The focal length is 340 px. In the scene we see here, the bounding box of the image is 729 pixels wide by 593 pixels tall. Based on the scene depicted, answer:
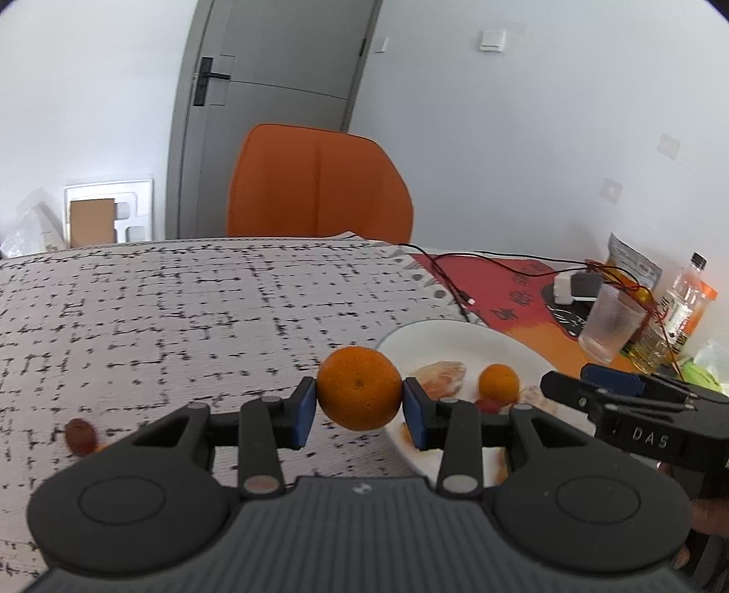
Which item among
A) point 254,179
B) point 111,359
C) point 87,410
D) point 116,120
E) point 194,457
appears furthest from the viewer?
point 116,120

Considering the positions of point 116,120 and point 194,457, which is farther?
point 116,120

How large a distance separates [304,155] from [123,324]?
0.58 meters

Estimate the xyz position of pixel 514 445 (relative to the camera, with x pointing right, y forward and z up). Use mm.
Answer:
(43, 82, -39)

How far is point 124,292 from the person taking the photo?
0.29m

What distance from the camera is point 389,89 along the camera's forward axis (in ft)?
4.22

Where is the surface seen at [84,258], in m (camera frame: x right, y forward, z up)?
(-0.349, 0.317, 0.058)

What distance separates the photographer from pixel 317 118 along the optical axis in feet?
4.92

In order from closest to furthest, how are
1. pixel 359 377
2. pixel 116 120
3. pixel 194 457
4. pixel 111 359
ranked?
pixel 194 457 → pixel 359 377 → pixel 111 359 → pixel 116 120

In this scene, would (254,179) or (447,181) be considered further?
(447,181)

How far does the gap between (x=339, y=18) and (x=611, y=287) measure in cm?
166.0

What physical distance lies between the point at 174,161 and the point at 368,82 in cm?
99.5

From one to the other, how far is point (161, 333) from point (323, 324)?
0.510ft

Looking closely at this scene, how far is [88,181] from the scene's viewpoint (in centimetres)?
109.6

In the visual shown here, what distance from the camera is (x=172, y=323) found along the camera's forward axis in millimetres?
271

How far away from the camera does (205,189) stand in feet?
4.66

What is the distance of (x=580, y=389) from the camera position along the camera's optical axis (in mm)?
165

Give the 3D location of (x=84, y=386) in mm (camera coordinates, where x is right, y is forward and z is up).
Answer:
(-205, 182, -60)

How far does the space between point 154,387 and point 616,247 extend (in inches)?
31.00

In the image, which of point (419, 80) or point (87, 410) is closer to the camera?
point (87, 410)

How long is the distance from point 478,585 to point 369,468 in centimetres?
18.5

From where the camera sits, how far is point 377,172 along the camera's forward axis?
803 millimetres

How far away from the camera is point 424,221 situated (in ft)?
3.97
